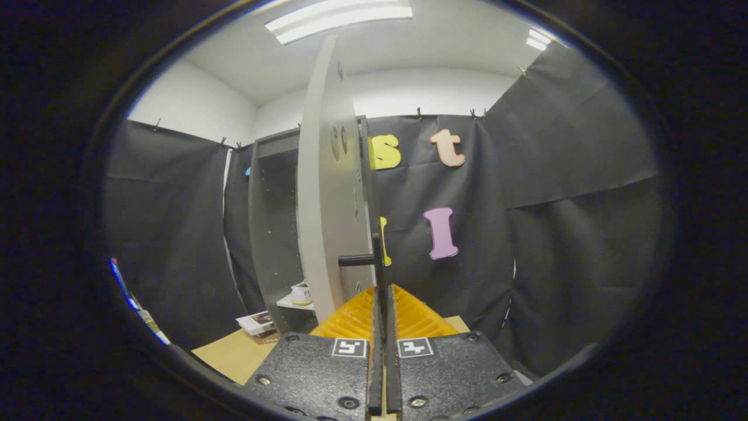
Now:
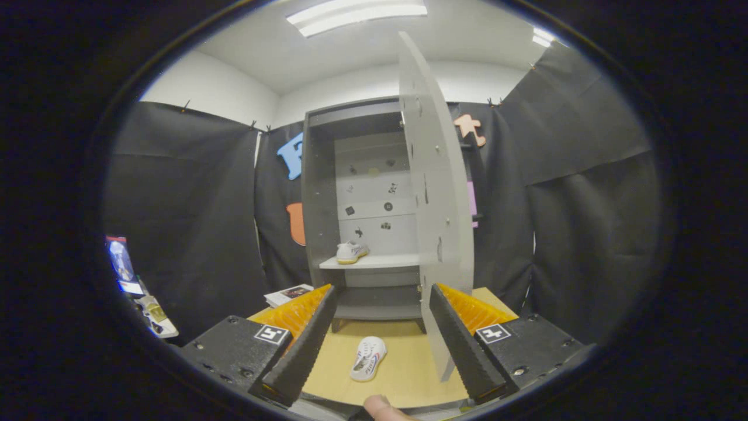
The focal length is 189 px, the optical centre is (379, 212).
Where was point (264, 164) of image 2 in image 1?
[233, 184]
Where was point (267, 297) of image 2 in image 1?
[239, 321]
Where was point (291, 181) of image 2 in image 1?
hidden
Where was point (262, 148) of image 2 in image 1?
[232, 167]
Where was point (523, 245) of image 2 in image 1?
[502, 271]
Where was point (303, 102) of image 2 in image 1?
[278, 116]
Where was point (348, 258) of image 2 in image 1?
[302, 300]
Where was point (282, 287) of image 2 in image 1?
[255, 310]
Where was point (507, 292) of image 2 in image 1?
[484, 316]
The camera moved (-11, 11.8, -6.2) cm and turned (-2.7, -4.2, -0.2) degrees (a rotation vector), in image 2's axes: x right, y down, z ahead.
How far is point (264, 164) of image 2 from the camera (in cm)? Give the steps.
Match in image 1: (233, 184)
Lens distortion: too large to triangulate
Depth ≈ 111.7 cm
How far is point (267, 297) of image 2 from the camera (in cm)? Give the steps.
Match in image 1: (239, 321)
Lens distortion: too large to triangulate
Depth ≈ 67.9 cm
